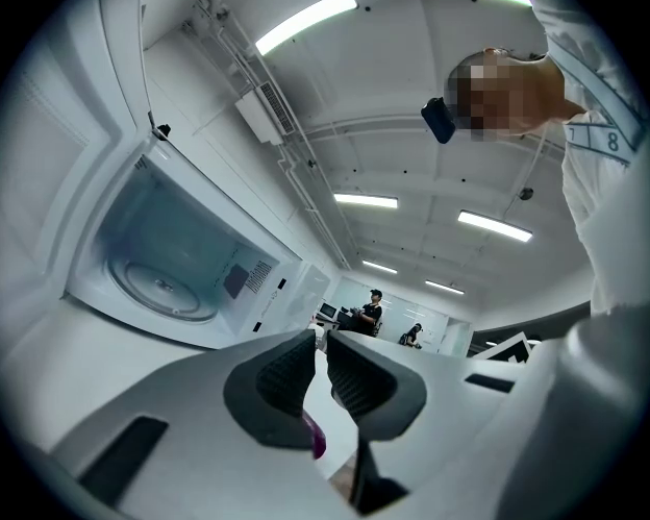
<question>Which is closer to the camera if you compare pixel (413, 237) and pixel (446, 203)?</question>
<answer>pixel (446, 203)</answer>
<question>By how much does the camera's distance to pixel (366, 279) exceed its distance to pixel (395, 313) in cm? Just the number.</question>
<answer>84</answer>
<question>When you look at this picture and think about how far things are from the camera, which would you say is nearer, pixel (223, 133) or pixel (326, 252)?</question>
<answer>pixel (223, 133)</answer>
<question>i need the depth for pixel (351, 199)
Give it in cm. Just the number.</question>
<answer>276</answer>
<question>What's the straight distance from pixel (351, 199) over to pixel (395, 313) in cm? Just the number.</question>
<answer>434</answer>
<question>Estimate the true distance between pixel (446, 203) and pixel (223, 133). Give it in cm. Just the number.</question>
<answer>421</answer>
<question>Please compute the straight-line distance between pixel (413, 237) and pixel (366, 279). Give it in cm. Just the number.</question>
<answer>258</answer>
